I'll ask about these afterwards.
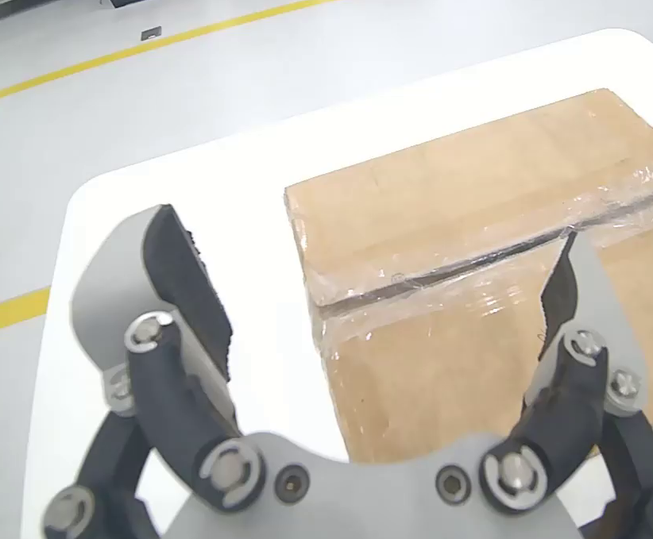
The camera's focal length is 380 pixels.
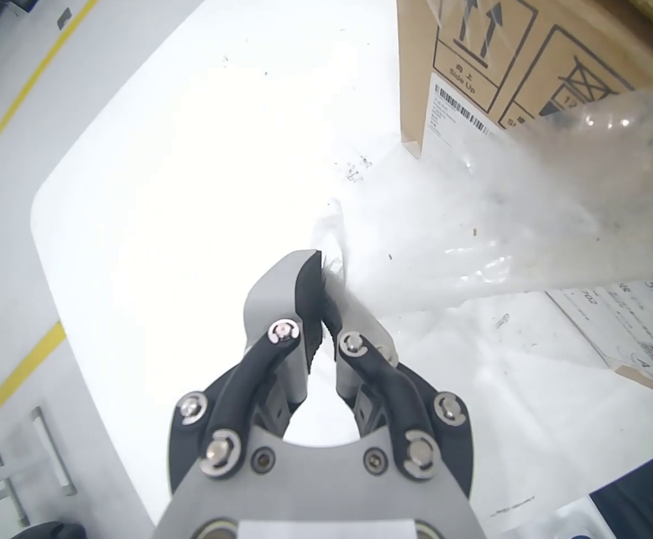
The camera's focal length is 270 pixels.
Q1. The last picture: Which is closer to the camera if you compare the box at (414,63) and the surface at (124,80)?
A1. box at (414,63)

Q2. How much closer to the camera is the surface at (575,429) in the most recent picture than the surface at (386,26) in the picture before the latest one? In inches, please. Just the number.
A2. 63.6

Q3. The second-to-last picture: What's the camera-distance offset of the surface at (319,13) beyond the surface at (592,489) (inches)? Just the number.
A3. 65.1

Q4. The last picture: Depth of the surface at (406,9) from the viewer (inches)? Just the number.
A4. 4.0

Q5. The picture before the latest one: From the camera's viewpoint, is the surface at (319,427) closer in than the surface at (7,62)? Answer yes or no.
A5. yes

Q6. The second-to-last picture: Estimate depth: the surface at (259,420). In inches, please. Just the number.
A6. 15.7

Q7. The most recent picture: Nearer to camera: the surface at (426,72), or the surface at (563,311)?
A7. surface at (426,72)

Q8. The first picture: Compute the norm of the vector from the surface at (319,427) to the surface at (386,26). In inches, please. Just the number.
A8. 79.6

